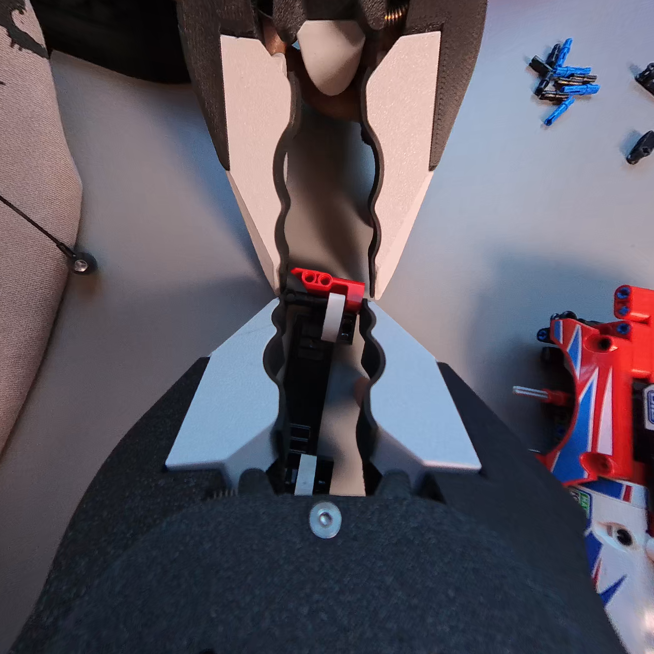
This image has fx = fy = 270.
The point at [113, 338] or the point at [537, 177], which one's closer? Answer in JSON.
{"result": "point at [113, 338]"}
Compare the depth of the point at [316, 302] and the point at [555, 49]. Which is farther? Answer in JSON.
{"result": "point at [555, 49]"}
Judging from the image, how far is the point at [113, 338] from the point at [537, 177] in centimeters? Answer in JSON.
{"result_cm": 27.6}
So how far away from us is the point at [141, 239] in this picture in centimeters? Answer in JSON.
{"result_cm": 16.1}
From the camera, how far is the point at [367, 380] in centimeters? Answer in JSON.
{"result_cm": 15.0}
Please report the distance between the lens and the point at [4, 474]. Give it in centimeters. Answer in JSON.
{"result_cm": 13.8}
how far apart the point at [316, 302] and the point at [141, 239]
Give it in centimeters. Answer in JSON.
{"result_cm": 11.3}
